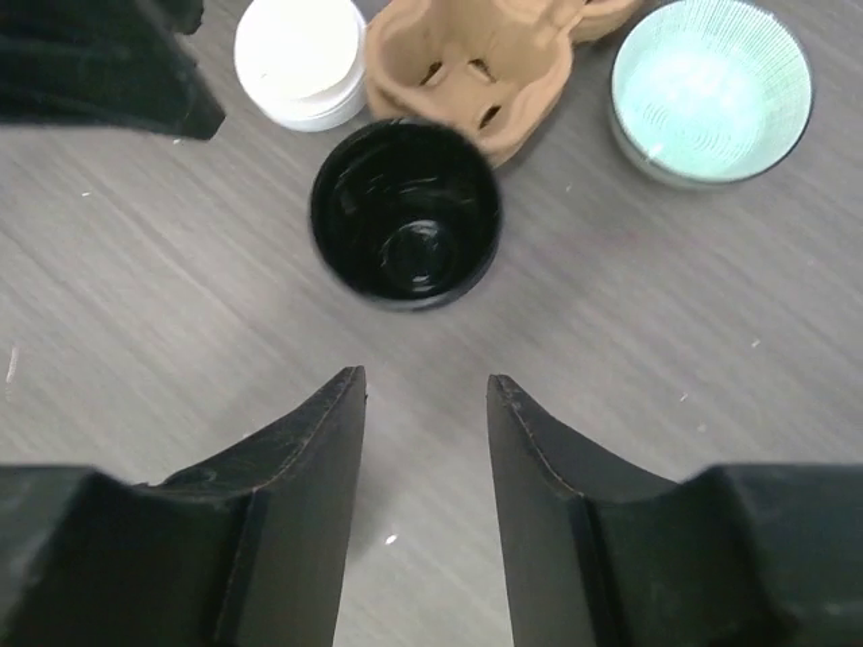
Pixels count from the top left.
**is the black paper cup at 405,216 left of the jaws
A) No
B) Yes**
B

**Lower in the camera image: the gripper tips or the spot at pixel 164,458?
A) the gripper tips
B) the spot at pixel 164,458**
B

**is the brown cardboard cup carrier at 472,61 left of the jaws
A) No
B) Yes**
A

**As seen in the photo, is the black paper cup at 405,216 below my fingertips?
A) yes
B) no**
B

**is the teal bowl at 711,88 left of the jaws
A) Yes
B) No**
B

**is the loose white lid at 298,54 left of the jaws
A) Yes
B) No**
A

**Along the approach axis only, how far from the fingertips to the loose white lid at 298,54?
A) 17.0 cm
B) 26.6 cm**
B

